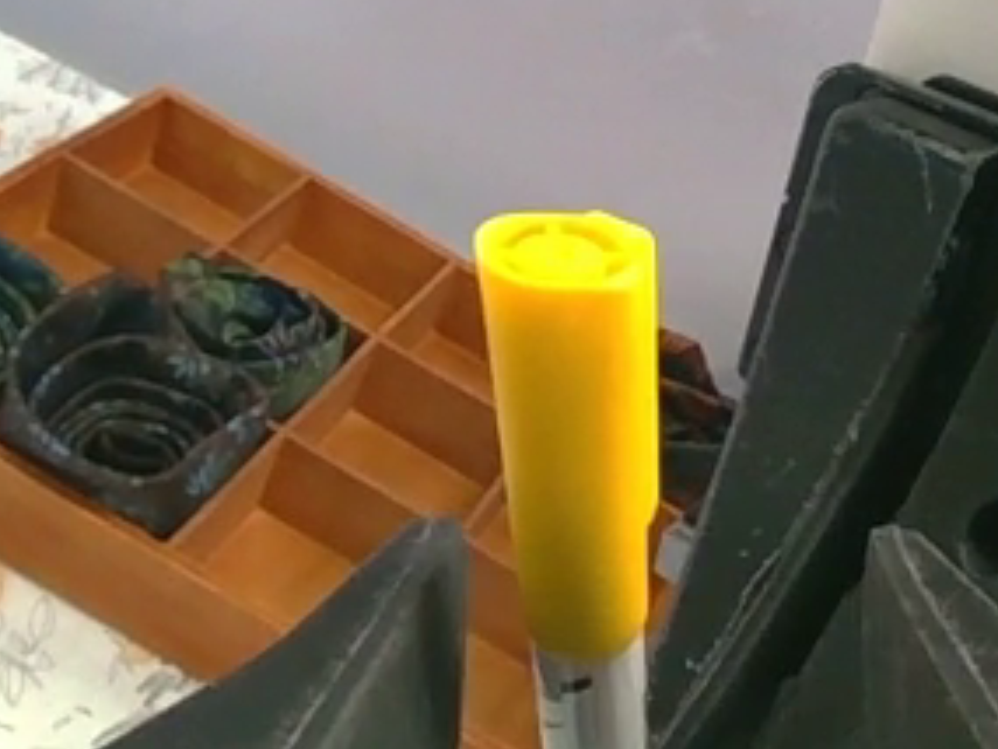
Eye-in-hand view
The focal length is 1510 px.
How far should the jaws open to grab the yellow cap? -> 1.2cm
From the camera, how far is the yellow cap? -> 11.4cm
